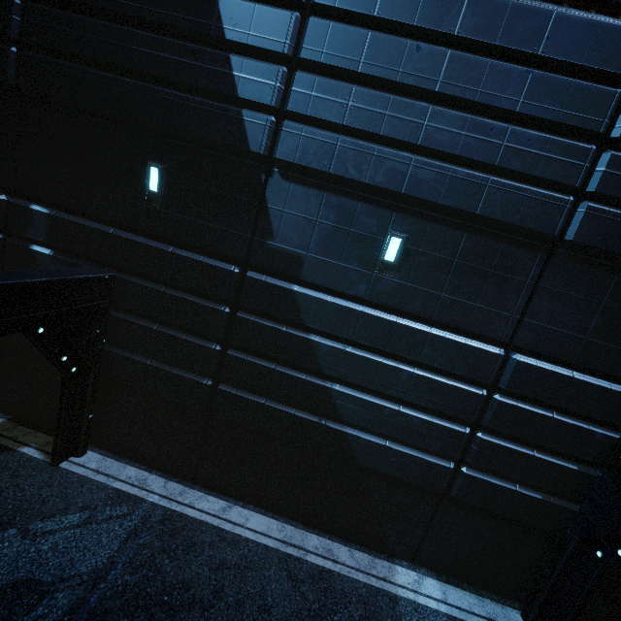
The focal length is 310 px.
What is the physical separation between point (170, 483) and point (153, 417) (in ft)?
5.82

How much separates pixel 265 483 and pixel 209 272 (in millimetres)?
5527

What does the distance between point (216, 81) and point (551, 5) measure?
6445mm

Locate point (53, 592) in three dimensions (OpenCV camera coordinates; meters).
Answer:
(-4.44, 4.87, 5.37)

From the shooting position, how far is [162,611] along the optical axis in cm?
554

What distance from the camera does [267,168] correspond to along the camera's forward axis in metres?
6.68

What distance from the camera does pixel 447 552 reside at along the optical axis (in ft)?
25.1

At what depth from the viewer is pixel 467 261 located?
6438 millimetres

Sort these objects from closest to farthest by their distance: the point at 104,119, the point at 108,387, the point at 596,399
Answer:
1. the point at 596,399
2. the point at 104,119
3. the point at 108,387

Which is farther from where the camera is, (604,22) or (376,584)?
(376,584)

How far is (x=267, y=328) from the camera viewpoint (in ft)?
23.1

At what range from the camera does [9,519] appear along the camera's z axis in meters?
6.24

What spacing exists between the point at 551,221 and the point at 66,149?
10.5 m

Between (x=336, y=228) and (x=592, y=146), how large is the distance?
4.86 metres

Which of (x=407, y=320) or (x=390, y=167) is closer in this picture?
(x=390, y=167)

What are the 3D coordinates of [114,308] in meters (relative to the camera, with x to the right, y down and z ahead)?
(-4.86, -0.06, 7.69)

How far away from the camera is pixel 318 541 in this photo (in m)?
7.71

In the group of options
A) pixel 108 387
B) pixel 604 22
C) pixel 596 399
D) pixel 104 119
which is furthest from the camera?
pixel 108 387

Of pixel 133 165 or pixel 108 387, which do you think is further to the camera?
pixel 108 387

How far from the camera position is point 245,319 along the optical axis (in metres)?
7.07

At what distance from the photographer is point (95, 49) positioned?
6488 millimetres

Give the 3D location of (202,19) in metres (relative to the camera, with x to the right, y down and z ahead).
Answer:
(-2.13, -5.73, 6.12)

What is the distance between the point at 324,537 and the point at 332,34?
439 inches
